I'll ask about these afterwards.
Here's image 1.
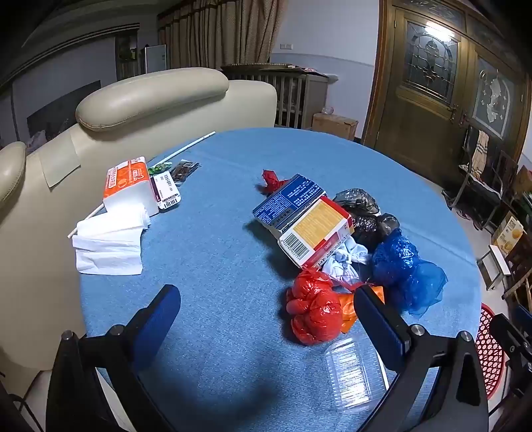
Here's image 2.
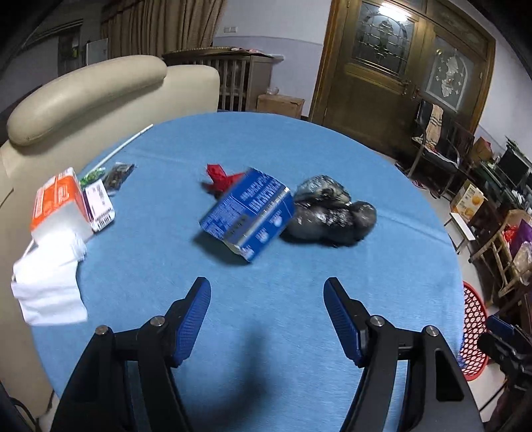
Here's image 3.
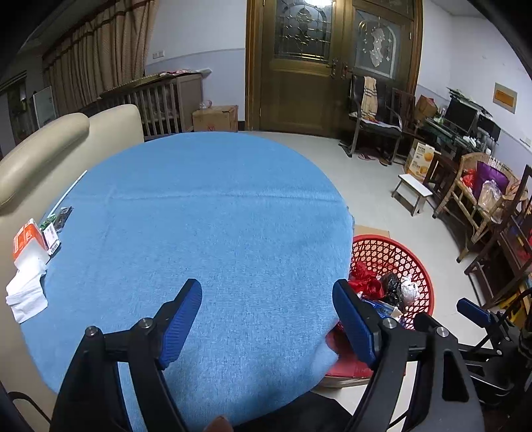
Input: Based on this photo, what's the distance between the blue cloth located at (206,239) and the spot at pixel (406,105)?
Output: Looks like 2948 mm.
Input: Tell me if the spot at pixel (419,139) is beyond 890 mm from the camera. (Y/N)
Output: Y
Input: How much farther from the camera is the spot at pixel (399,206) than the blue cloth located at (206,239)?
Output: That's about 1119 mm.
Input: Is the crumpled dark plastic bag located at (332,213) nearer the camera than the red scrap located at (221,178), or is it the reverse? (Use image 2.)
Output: The crumpled dark plastic bag is the nearer one.
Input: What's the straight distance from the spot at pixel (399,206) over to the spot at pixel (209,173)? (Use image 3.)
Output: I get 1588 mm.
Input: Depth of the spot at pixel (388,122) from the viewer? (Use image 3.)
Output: I'd say 2025 mm.
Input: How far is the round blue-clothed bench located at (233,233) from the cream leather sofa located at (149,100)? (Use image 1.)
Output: Approximately 438 mm.
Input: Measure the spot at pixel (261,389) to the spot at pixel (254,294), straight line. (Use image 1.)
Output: They're about 113 mm apart.
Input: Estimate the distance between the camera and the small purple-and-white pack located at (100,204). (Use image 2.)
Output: Close to 239 mm.
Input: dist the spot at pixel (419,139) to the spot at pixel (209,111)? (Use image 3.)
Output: Straight line: 2511 mm.
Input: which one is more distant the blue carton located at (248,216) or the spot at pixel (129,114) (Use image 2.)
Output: It's the spot at pixel (129,114).
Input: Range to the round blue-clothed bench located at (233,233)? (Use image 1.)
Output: Approximately 303 mm.
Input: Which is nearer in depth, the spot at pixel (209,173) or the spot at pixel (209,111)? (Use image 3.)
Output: The spot at pixel (209,173), by the look of it.
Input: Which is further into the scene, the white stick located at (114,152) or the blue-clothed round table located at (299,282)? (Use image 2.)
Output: Probably the white stick.
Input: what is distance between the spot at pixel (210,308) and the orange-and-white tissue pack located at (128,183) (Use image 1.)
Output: Approximately 234 mm.
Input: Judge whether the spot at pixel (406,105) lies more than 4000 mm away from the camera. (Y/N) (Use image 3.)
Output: N
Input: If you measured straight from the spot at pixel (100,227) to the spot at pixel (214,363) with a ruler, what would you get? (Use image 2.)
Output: About 235 mm, straight-line.
